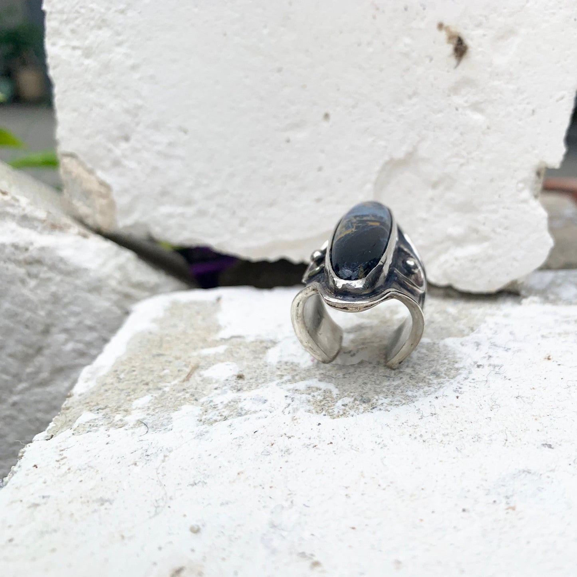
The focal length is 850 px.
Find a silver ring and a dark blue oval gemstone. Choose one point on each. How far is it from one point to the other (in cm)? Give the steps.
Silver ring: pixel (361, 283), depth ≈ 12.2 cm
Dark blue oval gemstone: pixel (360, 240), depth ≈ 12.6 cm
Offset in the image plane ≈ 0.7 cm
Depth offset = 12.6 - 12.2 = 0.4 cm
Total distance = √(offset in the image plane² + depth offset²) = √(0.7² + 0.4²) = 0.8 cm
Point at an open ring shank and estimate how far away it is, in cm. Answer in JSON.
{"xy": [332, 333], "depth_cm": 14.4}
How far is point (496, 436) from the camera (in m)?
0.119
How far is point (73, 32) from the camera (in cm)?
16.9
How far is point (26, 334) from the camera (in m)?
0.160
